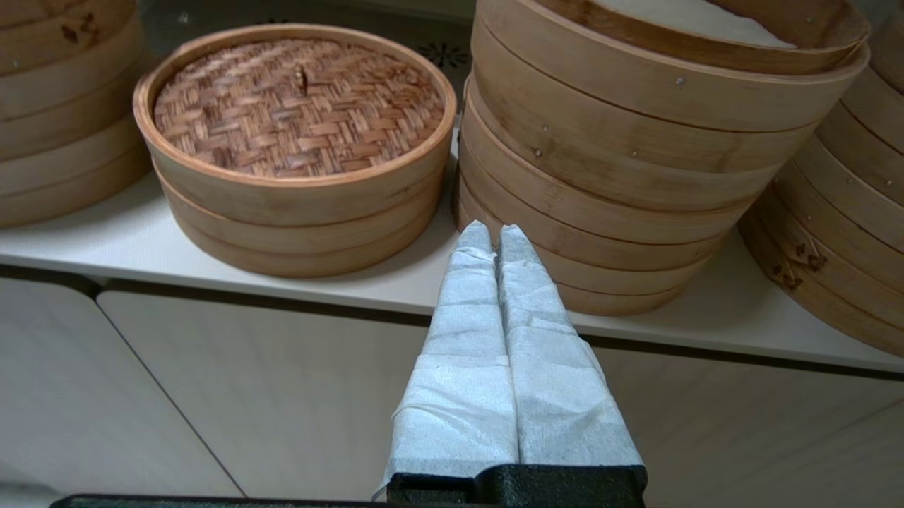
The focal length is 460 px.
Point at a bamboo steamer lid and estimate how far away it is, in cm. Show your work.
Pixel: (296, 113)
Edge pixels: (139, 125), (452, 125)
Apparent span = 452 - 139 = 313 px
Physical span ≈ 24.1 cm
Distance from the camera = focal length · physical span / apparent span = 460 · 24.1 / 313 = 35.4 cm
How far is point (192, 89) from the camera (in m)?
0.392
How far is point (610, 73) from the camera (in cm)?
25.8
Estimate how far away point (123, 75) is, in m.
0.400
